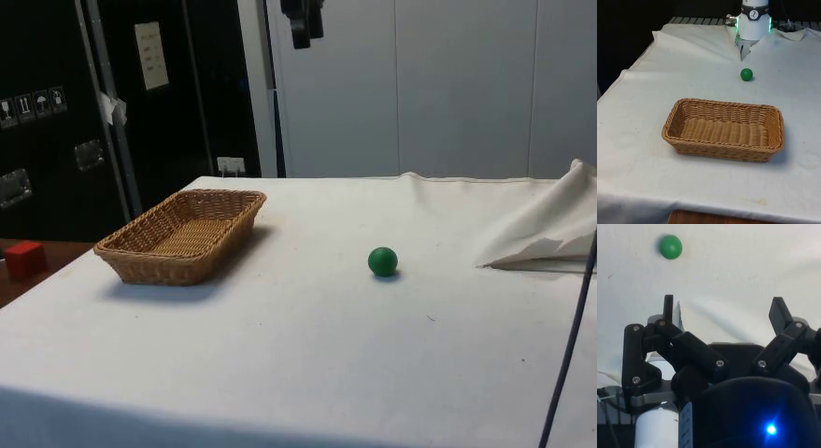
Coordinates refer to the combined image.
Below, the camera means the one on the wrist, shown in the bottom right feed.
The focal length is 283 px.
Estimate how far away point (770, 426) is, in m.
0.103
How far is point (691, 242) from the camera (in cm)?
55.2
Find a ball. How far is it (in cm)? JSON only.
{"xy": [671, 247], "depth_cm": 51.8}
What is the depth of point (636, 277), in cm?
59.6
